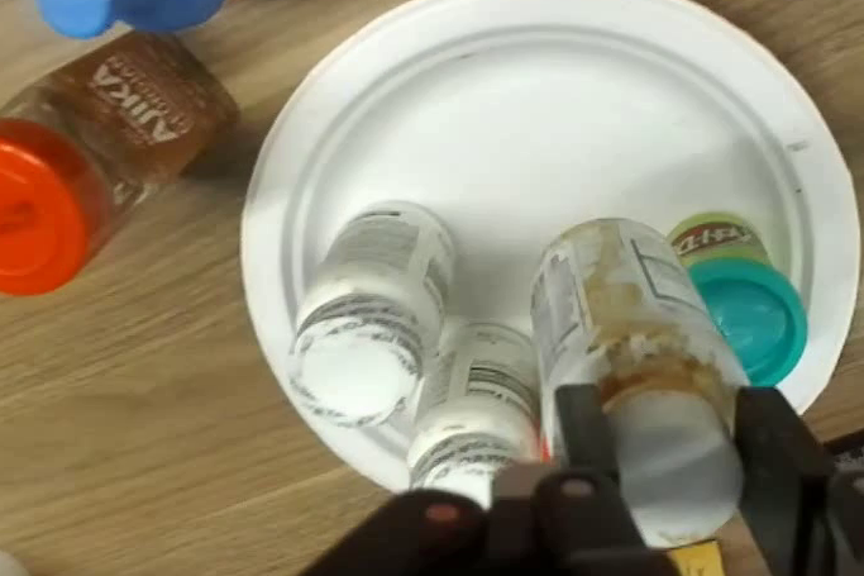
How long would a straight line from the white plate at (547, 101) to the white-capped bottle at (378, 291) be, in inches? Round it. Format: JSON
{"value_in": 4}
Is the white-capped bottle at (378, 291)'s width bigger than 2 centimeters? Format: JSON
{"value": true}
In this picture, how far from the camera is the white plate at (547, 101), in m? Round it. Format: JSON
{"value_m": 0.32}
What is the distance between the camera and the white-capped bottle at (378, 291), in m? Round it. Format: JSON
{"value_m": 0.28}
